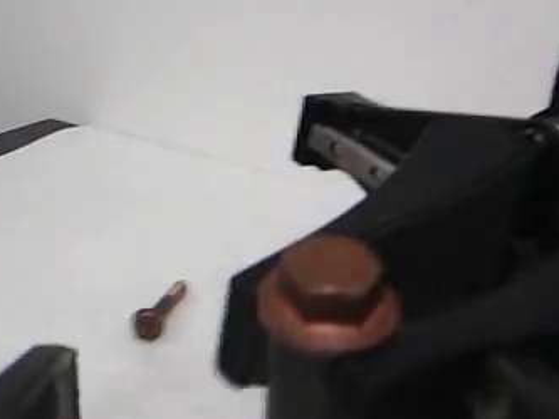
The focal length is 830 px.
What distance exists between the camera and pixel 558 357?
0.409 feet

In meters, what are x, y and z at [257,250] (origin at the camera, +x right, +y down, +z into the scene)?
(-0.017, 0.031, 0.633)

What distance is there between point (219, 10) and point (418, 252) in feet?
2.023

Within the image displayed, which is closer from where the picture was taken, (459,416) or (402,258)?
(459,416)

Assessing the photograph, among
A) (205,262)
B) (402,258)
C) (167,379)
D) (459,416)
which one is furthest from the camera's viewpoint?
(205,262)

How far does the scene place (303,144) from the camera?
0.717 feet

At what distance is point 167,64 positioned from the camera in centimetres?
77.4

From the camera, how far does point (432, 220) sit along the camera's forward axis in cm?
14.4

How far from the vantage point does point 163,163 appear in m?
0.789

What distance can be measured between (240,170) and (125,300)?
27.9cm

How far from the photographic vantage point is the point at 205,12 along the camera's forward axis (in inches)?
28.93

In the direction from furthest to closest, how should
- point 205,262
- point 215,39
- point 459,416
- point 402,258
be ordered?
point 215,39 → point 205,262 → point 402,258 → point 459,416

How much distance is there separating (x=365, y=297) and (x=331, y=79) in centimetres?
60.9

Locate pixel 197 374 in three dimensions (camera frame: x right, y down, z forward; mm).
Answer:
(-47, 94, 471)

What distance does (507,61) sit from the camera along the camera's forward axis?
0.640 meters

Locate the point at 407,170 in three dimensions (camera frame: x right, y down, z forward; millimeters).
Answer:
(23, -7, 152)

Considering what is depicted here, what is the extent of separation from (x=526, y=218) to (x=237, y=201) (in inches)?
21.99

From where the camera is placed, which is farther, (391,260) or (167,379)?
(167,379)

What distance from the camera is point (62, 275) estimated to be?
559 millimetres

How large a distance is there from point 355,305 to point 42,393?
0.140 ft

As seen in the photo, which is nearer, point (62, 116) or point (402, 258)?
point (402, 258)

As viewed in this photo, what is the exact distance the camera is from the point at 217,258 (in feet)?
2.005

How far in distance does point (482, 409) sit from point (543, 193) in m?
0.061
